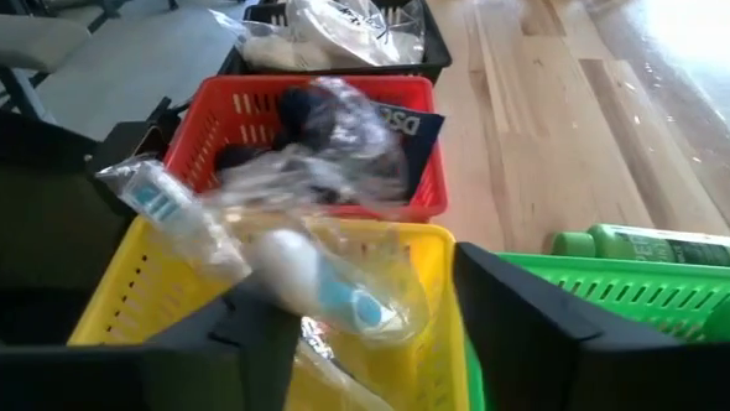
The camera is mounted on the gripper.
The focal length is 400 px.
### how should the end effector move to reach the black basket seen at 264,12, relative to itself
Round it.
Left 8 cm / up 7 cm / forward 27 cm

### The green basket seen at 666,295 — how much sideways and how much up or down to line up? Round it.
Right 13 cm / down 5 cm

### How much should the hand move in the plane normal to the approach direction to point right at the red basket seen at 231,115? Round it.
Left 9 cm / up 0 cm

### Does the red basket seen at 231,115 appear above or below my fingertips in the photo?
Above

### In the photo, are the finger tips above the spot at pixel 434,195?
No

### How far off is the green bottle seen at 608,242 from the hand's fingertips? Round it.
17 cm

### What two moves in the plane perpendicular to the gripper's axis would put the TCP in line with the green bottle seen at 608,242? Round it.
Right 13 cm / down 5 cm

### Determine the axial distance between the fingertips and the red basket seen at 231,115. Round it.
18 cm

